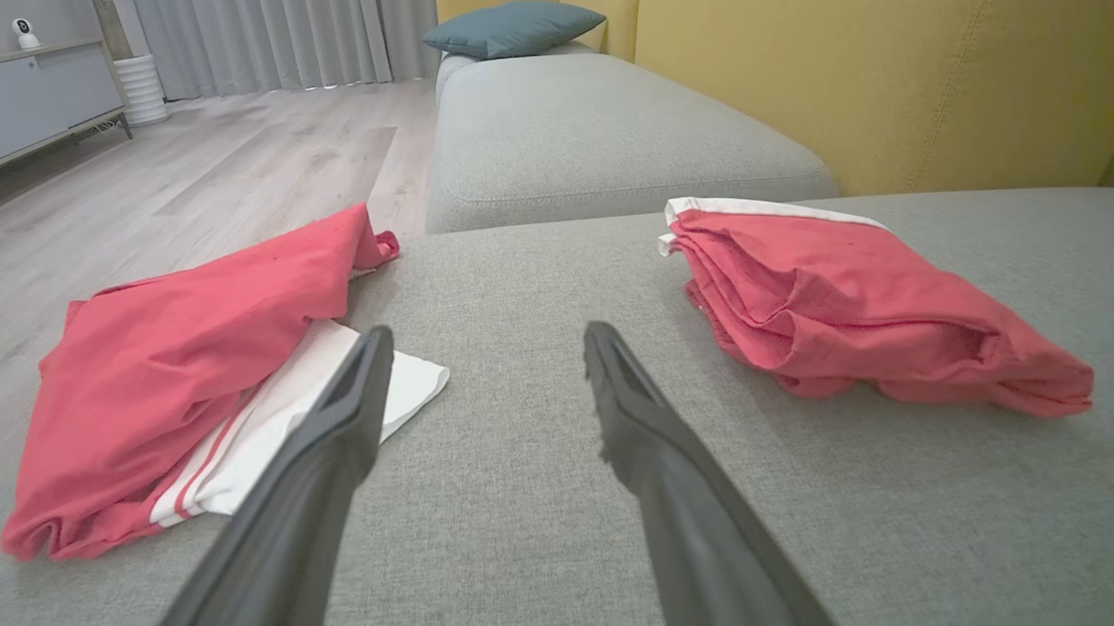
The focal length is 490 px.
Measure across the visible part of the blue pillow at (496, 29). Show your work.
True size ≈ 64.0 cm
Edges: (423, 37), (603, 19)
Size in the image = √((603 − 423)² + (37 − 19)²) = 181 px
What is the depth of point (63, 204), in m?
1.76
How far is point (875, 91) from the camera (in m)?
0.61
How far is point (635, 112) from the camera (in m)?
0.78
